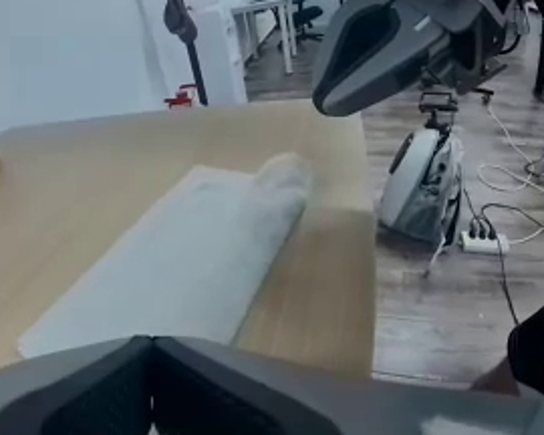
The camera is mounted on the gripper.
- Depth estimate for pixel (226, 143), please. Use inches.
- 17.6 in
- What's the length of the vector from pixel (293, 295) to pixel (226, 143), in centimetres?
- 27.4 cm
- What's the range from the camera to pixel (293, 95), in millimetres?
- 2689 mm
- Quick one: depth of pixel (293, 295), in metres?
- 0.247 m
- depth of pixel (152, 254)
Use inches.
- 11.0 in
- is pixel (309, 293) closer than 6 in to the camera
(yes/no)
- no
